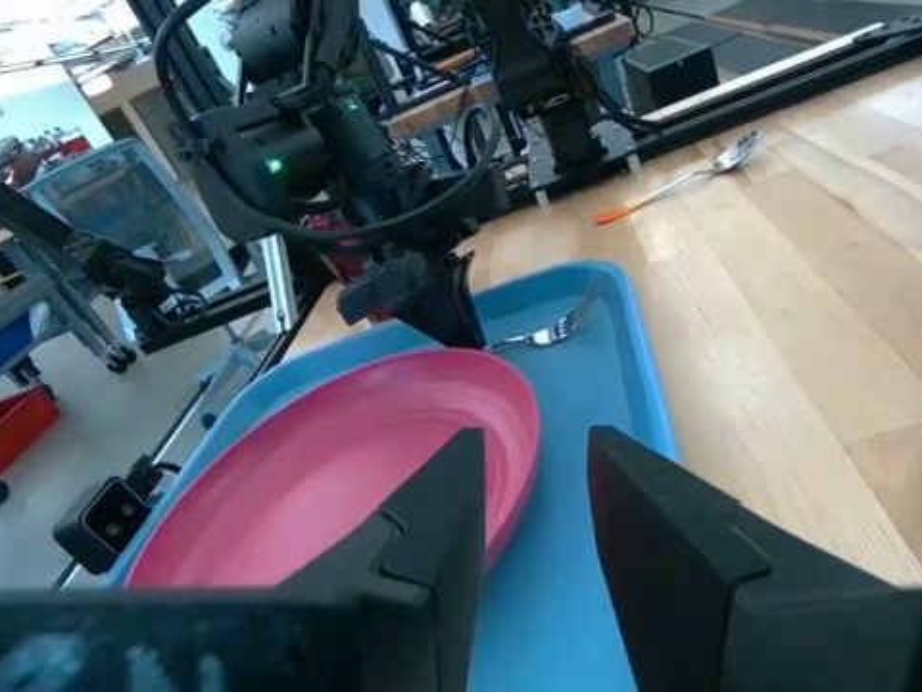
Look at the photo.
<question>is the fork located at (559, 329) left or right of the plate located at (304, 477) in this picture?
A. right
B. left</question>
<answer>A</answer>
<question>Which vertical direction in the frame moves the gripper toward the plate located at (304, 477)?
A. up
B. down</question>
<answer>B</answer>
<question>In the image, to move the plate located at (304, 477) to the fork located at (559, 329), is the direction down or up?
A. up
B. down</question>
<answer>A</answer>
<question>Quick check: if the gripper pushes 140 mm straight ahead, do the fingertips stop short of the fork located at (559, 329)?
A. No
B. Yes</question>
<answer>B</answer>
